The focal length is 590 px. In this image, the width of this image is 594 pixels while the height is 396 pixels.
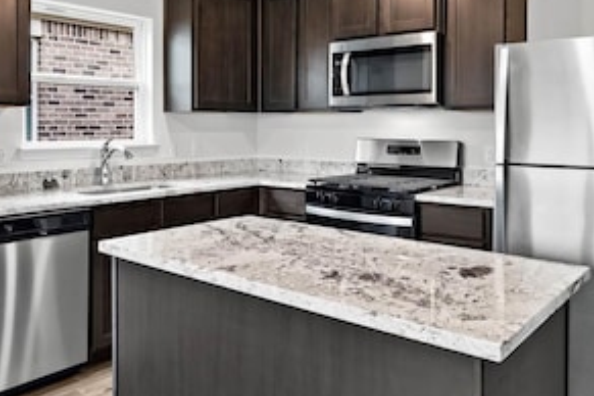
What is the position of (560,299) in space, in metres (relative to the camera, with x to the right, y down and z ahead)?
(0.58, 0.22, 1.35)

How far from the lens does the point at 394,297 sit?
4.36 ft

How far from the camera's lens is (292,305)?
137 cm

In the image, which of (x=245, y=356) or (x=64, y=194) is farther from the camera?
(x=64, y=194)

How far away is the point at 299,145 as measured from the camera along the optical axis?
4.80 meters

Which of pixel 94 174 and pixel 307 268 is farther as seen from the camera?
pixel 94 174

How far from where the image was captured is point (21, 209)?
111 inches

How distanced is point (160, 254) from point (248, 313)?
320 mm

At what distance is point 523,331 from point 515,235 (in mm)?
1789

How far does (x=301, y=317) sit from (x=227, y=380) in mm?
335

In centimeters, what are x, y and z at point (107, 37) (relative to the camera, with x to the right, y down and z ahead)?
(-129, -110, 390)

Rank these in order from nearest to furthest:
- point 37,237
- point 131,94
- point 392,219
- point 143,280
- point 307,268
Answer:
point 307,268, point 143,280, point 37,237, point 392,219, point 131,94

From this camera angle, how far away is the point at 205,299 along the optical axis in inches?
66.4

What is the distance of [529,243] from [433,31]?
1.46 m

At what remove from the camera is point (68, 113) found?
371 centimetres

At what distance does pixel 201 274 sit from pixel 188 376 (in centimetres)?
38

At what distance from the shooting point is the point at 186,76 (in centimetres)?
406

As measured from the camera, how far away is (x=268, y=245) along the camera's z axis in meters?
1.82

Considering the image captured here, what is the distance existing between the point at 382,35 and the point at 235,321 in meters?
2.66

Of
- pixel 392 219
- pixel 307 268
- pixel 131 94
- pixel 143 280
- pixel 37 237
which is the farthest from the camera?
pixel 131 94

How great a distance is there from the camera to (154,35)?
4113mm

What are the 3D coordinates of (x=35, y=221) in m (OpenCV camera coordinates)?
(-1.27, 0.10, 2.90)

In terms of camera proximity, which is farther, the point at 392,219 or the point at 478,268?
the point at 392,219
